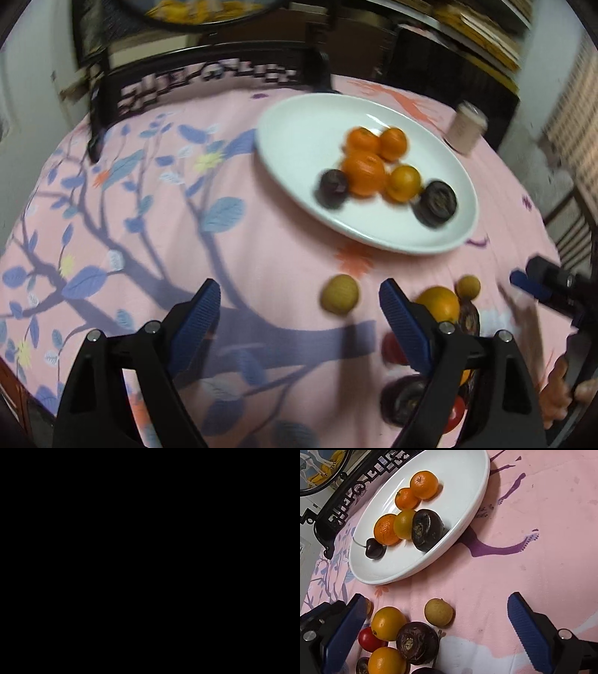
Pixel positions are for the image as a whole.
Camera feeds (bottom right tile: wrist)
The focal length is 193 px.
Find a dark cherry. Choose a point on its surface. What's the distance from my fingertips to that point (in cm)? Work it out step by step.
Where the fingertips would meet: at (440, 596), depth ≈ 12.9 cm
Dark cherry: at (375, 548), depth ≈ 26.5 cm
Ahead = object depth − fingertip depth = 26.5 − 12.9 = 13.6 cm
Right of the fingertips ≈ -9.2 cm
Down from the fingertips ≈ -2.8 cm
Total distance = √(ahead² + right² + down²) = √(13.6² + (-9.2)² + (-2.8)²) = 16.7 cm
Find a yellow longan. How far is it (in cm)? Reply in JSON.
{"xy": [439, 612], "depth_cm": 15.2}
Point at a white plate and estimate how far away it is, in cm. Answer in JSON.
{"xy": [463, 470], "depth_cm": 25.6}
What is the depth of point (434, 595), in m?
0.19
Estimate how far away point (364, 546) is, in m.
0.31
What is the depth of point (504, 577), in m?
0.15
